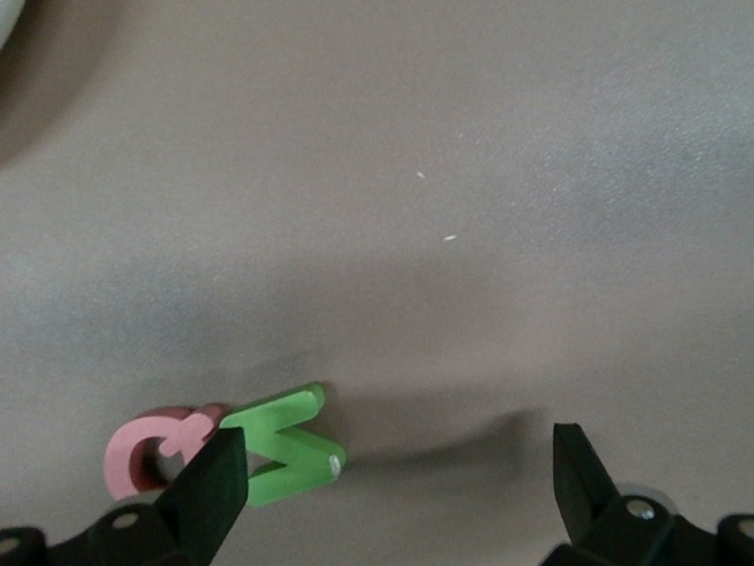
Operator: I want to know the distance between the gripper fingertips and the green letter at (286, 442).
Robot: 3.5 centimeters
